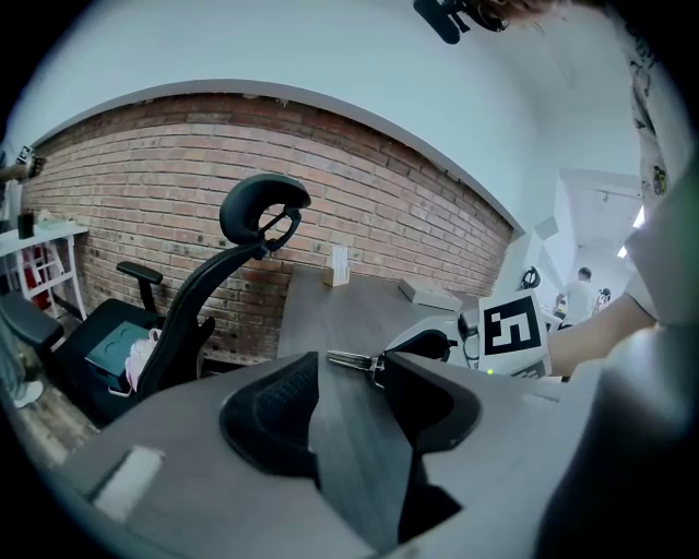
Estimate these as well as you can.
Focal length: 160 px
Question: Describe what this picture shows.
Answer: A fisheye view over a grey desk shows black gripper jaws near a metal tool, a black office chair to the left, a brick wall behind, and a person's arm beside a black-and-white square marker on the right.

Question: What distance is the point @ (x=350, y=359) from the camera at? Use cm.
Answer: about 23.1 cm

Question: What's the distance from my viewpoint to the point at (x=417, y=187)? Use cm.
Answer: about 74.4 cm

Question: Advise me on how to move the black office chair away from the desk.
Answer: Hold it by the backrest and pull it slowly, keeping the items on its seat from sliding off.

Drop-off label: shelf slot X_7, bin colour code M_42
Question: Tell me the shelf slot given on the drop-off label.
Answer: X_7

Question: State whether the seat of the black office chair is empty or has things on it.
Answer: It has things on it

